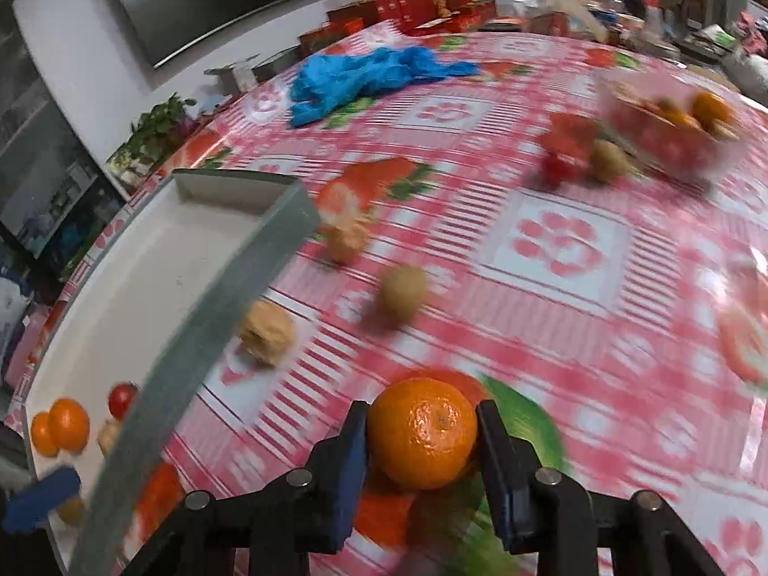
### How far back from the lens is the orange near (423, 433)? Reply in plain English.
In this image, the depth of the orange near (423, 433) is roughly 100mm.

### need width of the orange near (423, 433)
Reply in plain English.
To grasp the orange near (423, 433), the gripper must open about 35mm.

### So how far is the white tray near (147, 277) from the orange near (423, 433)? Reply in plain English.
The 3D distance between the white tray near (147, 277) and the orange near (423, 433) comes to 272mm.

